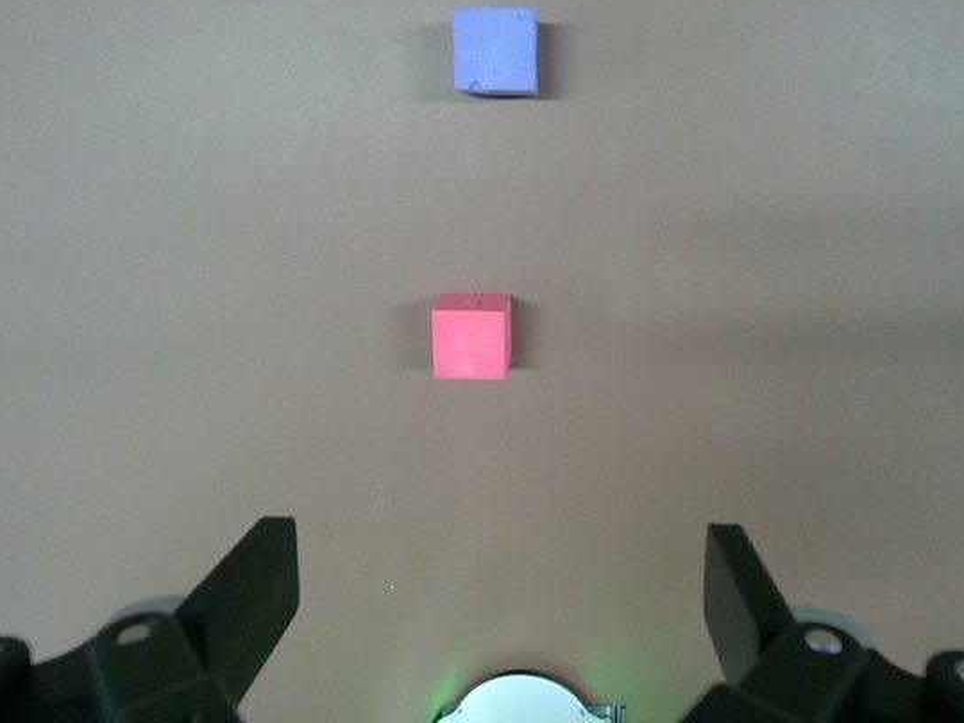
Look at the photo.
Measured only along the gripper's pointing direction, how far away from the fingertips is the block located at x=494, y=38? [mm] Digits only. 375
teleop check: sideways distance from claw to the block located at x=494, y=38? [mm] left: 29
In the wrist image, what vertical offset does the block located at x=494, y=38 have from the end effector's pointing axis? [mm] up: 227
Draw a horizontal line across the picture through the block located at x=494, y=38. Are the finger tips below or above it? below
